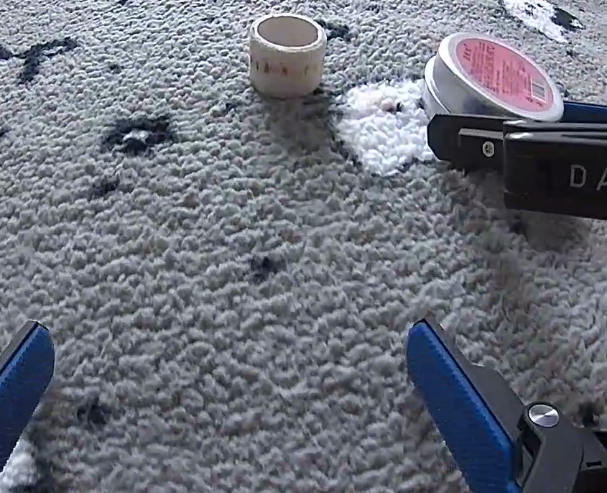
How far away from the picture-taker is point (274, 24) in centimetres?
17.6

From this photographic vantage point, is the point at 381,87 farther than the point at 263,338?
Yes

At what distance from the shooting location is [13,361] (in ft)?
0.28

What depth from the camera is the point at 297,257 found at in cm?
13.9

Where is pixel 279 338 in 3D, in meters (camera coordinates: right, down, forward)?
(-0.006, 0.026, 0.123)

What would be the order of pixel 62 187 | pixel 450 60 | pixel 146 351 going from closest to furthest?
1. pixel 146 351
2. pixel 62 187
3. pixel 450 60

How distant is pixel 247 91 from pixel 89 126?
0.07 m

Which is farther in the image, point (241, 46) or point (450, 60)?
point (241, 46)

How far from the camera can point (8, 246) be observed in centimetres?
12.6

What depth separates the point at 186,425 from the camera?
0.11m

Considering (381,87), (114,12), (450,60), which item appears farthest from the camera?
(114,12)

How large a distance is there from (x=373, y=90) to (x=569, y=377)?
146mm

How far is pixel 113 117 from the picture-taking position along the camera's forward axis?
0.17m

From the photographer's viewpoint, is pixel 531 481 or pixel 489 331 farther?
pixel 489 331

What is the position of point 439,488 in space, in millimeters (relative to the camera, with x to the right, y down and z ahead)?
(39, 66, 104)

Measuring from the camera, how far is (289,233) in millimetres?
143

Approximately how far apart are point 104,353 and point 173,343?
20mm

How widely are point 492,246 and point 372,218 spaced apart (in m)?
0.05

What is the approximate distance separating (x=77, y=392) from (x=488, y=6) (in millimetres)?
336

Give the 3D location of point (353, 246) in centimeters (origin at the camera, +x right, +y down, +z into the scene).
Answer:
(1.6, 0.0, 14.3)

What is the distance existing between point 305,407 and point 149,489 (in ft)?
0.15

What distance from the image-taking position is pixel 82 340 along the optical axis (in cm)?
11.4

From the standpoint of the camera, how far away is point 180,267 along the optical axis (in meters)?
0.13
